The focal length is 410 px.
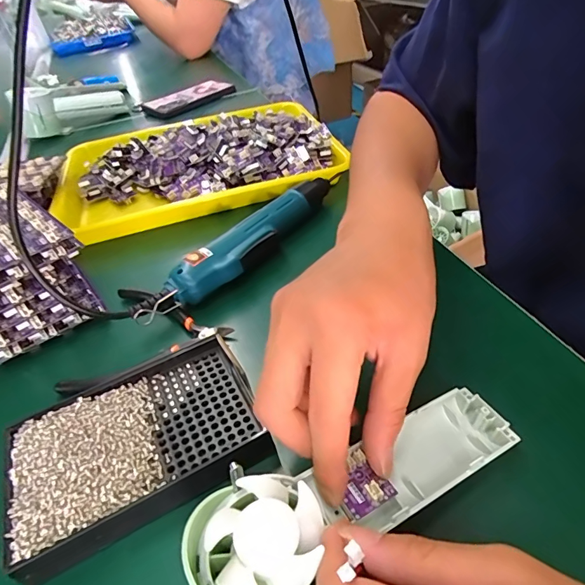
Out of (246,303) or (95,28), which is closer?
(246,303)

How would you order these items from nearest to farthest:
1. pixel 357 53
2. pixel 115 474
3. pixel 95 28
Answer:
1. pixel 115 474
2. pixel 95 28
3. pixel 357 53

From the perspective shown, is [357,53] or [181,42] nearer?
[181,42]

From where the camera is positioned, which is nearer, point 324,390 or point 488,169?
point 324,390

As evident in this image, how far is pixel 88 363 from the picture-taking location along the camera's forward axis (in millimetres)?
334

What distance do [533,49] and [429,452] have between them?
0.249 m

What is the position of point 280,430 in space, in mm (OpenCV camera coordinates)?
(-5, 63, 188)

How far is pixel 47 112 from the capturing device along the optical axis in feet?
2.172

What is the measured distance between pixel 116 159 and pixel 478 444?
502 millimetres

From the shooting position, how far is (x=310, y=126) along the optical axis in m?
0.529

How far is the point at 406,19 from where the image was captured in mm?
2374

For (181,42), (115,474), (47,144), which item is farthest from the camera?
(181,42)

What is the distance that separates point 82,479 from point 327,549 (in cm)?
14.1

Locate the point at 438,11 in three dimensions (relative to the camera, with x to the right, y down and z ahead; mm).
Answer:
(107, -205, 301)

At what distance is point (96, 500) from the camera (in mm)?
213

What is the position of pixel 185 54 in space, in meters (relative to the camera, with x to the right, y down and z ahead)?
(-0.250, -0.558, 0.988)

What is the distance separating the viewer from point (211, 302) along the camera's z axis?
352 millimetres

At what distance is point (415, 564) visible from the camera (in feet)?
0.488

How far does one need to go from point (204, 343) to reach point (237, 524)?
0.458ft

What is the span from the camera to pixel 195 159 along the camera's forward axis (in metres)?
0.489

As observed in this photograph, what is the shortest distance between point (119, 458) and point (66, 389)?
0.287 ft

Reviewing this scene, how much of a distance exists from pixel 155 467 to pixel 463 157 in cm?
32.8

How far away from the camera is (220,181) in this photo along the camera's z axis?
0.464 meters
